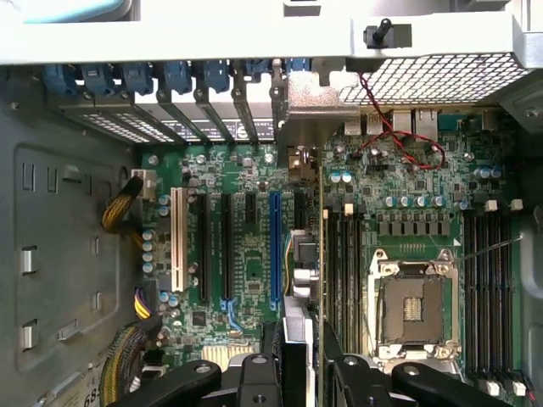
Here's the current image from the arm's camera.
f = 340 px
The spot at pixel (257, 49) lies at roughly 13.6 centimeters from the camera.
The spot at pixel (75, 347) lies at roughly 20.6 centimeters from the camera.
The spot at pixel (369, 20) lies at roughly 13.6 centimeters from the camera.
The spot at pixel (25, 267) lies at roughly 16.7 centimeters from the camera.
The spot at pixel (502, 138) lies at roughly 28.3 centimeters from the camera.
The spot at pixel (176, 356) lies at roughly 28.7 centimeters from the camera.
